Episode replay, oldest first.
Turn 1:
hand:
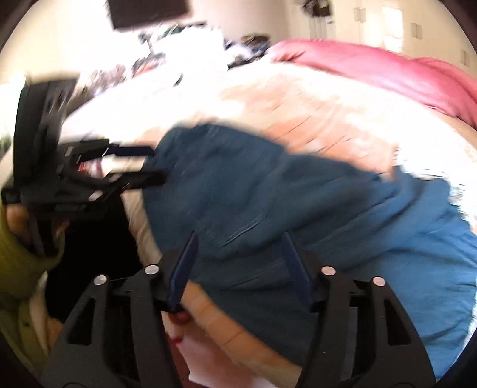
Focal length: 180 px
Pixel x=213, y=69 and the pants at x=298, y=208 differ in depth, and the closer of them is the pants at x=298, y=208.
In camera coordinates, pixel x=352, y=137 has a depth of 261 mm.
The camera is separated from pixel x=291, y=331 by 101 mm.
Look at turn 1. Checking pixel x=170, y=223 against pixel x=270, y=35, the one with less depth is pixel x=170, y=223.
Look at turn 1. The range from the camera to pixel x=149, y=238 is 204 mm.
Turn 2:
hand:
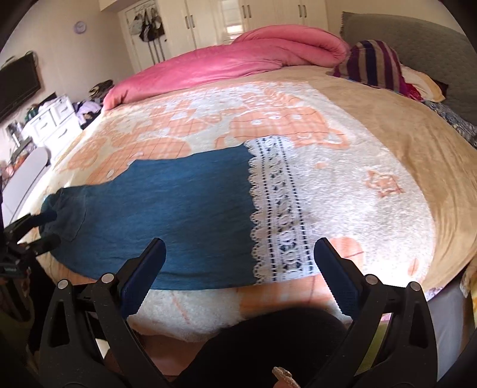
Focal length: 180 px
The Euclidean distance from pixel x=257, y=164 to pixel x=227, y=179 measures 46 mm.
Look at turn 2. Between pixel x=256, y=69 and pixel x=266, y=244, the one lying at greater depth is pixel x=256, y=69.
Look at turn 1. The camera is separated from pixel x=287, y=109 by 356 mm.
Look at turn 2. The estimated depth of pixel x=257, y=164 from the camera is 248 mm.
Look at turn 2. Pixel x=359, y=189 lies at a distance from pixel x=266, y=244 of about 152 mm.
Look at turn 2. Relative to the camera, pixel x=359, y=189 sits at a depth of 208 mm.
